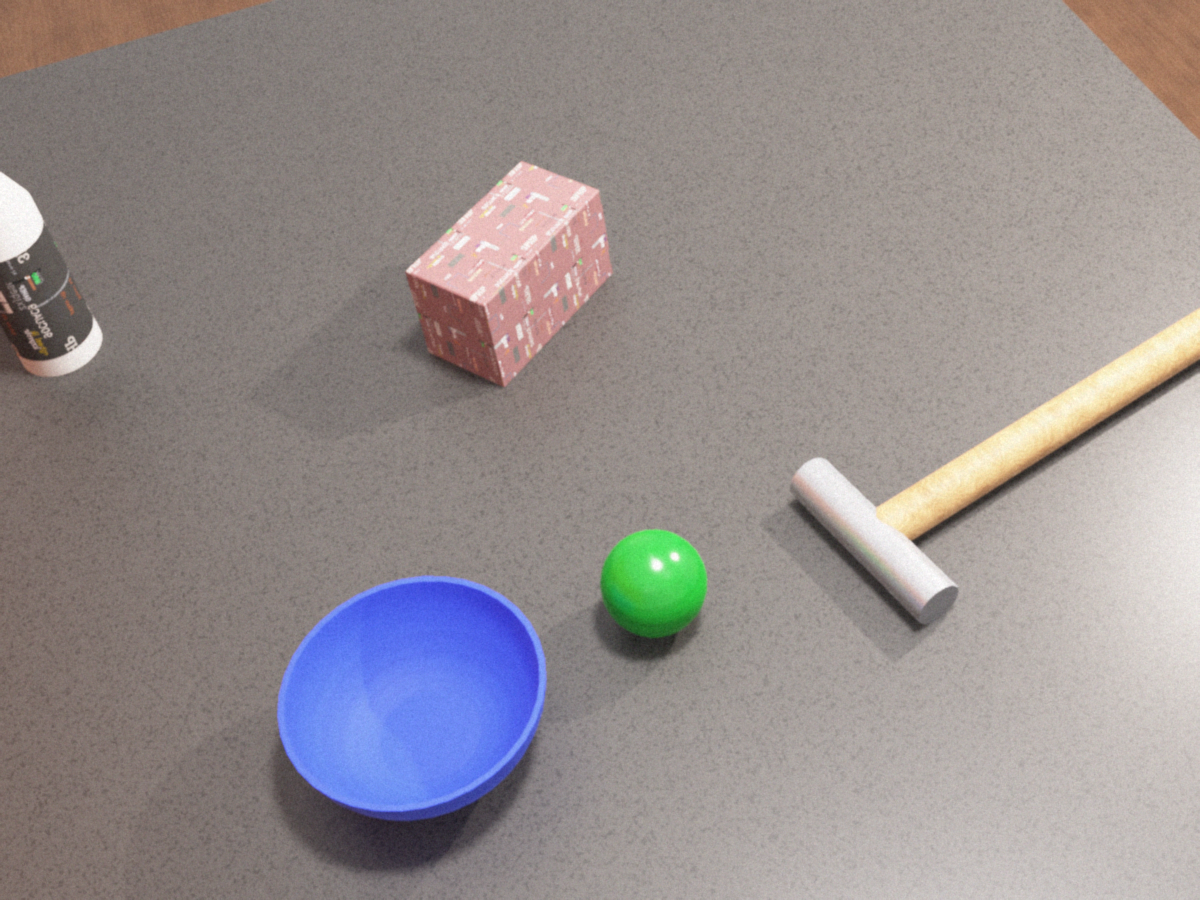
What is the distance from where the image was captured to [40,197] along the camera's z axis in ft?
3.75

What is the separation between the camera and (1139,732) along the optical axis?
0.75m

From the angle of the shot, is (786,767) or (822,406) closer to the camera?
(786,767)

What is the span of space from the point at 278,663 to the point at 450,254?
0.27 metres

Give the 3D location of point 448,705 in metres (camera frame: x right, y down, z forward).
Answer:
(-0.080, 0.134, 0.807)

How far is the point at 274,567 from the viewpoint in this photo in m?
0.89

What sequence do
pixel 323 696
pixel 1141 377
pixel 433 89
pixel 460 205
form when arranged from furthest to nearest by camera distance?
pixel 433 89 → pixel 460 205 → pixel 1141 377 → pixel 323 696

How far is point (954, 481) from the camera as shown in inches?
32.91

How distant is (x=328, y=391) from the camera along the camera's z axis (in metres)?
0.97

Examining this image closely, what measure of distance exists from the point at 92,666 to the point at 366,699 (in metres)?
0.17

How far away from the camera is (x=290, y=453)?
3.096ft

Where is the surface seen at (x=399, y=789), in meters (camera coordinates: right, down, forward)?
(-0.102, 0.172, 0.777)

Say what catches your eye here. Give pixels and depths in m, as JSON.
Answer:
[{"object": "bowl", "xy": [413, 698], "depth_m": 0.812}, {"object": "hammer", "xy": [979, 472], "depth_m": 0.839}]

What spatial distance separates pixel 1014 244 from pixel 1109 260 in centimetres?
5.9

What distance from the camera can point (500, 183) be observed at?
0.97m

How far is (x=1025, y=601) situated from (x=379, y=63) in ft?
2.22

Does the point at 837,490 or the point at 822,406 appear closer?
the point at 837,490

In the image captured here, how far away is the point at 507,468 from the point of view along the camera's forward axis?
0.91 meters
